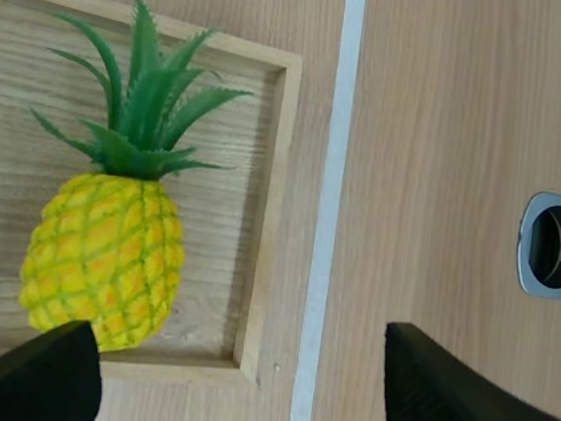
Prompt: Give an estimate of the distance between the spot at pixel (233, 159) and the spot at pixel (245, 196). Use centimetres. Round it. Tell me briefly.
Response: distance from the spot at pixel (233, 159) to the spot at pixel (245, 196) is roughly 2 cm

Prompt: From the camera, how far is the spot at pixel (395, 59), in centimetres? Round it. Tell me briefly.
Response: The camera sees the spot at pixel (395, 59) at a depth of 30 cm.

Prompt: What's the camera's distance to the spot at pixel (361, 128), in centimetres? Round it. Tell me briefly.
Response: The spot at pixel (361, 128) has a depth from the camera of 29 cm.

